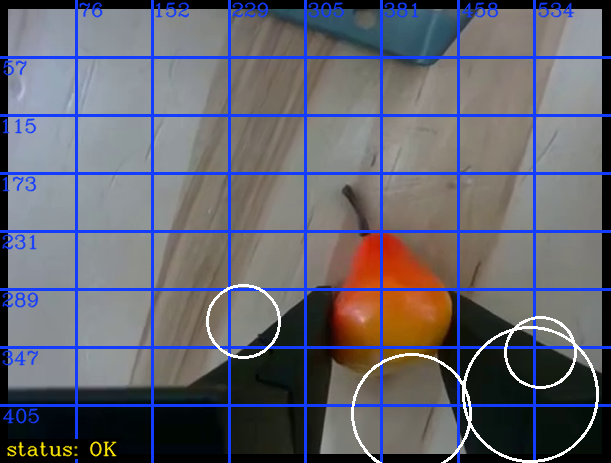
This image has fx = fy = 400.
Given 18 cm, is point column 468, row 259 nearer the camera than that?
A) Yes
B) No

A) Yes

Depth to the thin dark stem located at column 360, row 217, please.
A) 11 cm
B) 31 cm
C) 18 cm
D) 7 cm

A) 11 cm

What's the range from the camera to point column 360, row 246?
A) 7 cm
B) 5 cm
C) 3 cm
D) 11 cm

D) 11 cm

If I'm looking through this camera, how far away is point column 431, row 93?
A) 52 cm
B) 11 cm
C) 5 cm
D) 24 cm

B) 11 cm

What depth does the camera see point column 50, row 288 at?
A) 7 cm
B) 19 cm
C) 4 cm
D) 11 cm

D) 11 cm

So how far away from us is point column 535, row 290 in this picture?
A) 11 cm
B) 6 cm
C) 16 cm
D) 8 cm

A) 11 cm

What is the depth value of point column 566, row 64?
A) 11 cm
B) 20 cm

A) 11 cm

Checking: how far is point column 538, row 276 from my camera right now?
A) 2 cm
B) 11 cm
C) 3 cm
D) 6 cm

B) 11 cm

